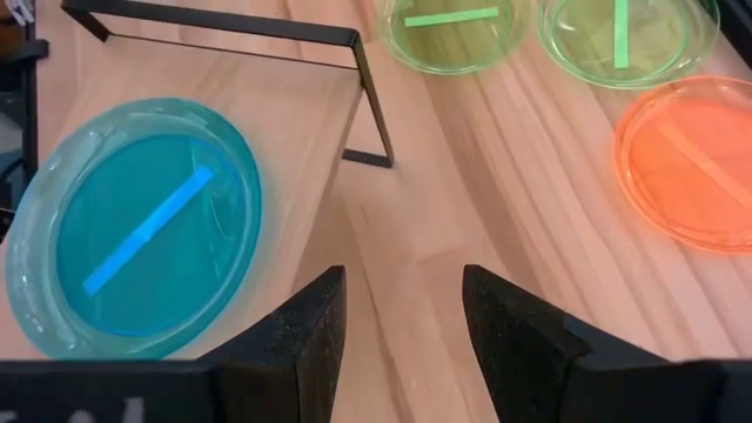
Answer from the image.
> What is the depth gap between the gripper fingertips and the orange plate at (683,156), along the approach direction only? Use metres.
The orange plate at (683,156): 0.233 metres.
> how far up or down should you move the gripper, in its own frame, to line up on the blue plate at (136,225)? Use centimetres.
The gripper should go 2.6 centimetres down.
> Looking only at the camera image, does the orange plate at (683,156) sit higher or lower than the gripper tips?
In the camera image, the orange plate at (683,156) appears higher than the gripper tips.
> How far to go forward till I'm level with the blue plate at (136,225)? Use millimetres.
Roughly 104 millimetres ahead of the tips.
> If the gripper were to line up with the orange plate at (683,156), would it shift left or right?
Hmm, right.
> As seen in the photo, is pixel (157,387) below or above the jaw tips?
In the photo, pixel (157,387) is below the jaw tips.
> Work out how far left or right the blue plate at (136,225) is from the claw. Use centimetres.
Should be 14.6 centimetres left.
